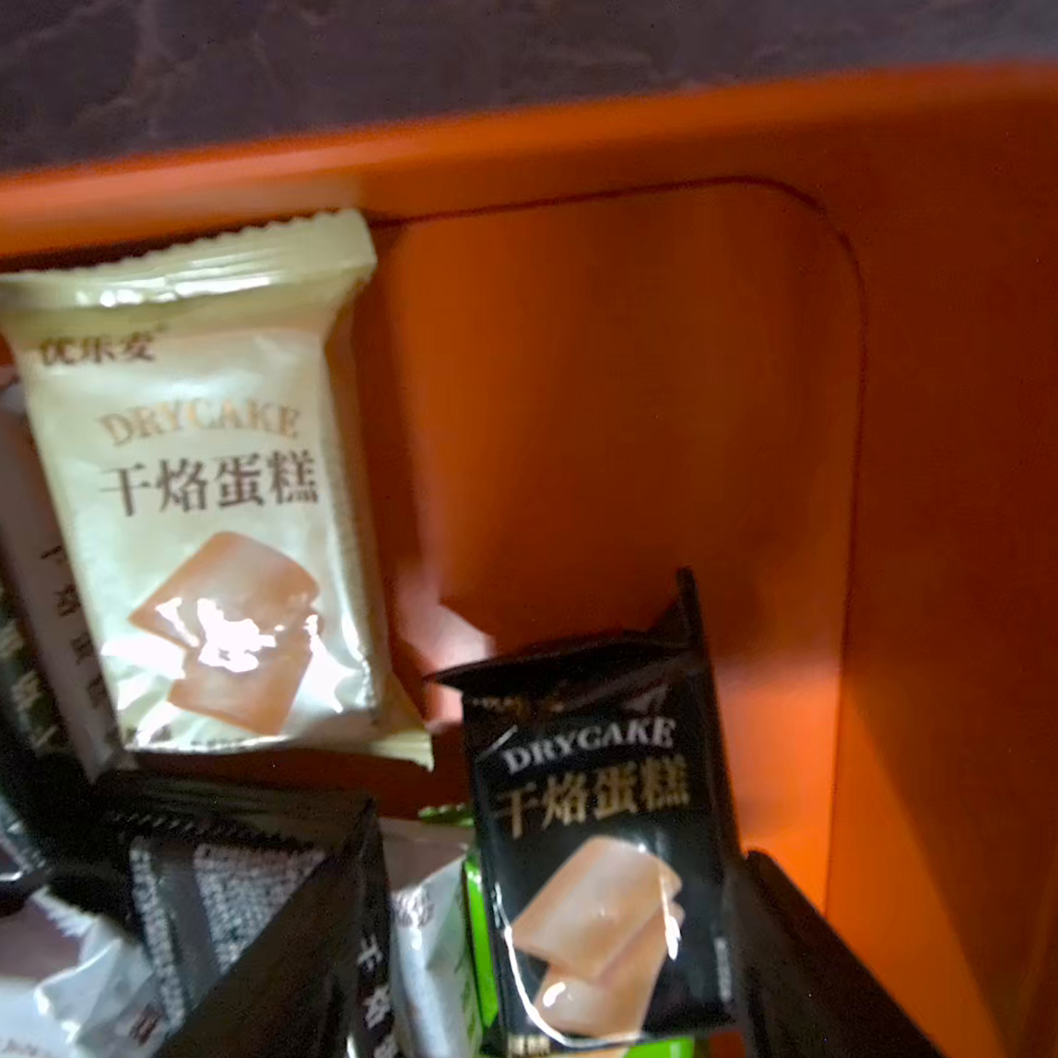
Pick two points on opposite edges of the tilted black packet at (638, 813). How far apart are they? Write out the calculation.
Physical span ≈ 4.0 cm
Edge pixels: (477, 836), (730, 801)
Span in the image = sqrt((730 - 477)^2 + (836 - 801)^2) = 255 px
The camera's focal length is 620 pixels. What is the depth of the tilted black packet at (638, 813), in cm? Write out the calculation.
Depth = focal length * physical span / span in the image = 620 * 4.0 / 255 = 9.7 cm
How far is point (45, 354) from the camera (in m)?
0.082
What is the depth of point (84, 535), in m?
0.090
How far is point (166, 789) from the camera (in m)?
0.104
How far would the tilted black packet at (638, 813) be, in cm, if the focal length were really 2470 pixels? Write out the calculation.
Depth = focal length * physical span / span in the image = 2470 * 4.0 / 255 = 38.7 cm
